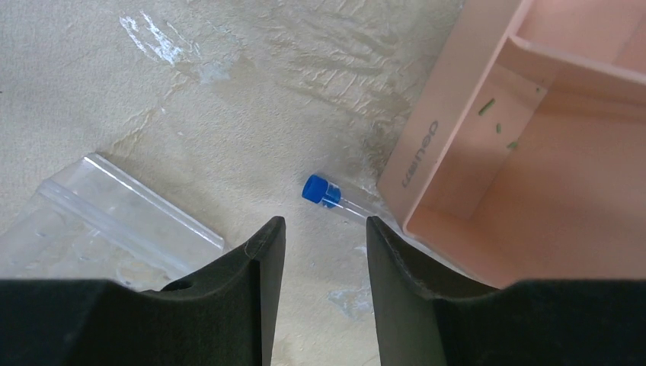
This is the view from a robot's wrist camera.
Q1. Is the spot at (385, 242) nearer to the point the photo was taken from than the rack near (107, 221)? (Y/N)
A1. Y

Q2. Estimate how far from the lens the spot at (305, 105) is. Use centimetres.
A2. 15.5 centimetres

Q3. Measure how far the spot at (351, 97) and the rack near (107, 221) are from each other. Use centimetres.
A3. 13.7 centimetres

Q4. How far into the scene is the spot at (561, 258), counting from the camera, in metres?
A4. 0.132 metres

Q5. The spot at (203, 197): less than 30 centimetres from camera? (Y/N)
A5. Y

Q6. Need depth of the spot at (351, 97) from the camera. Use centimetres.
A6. 15.6 centimetres

